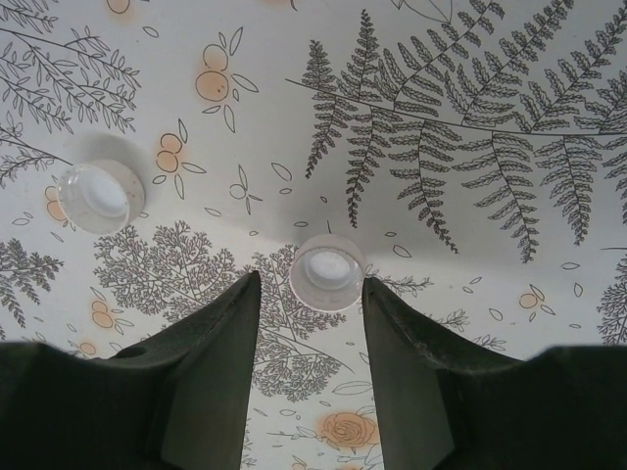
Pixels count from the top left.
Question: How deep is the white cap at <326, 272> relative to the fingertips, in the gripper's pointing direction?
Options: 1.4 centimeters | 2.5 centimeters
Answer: 1.4 centimeters

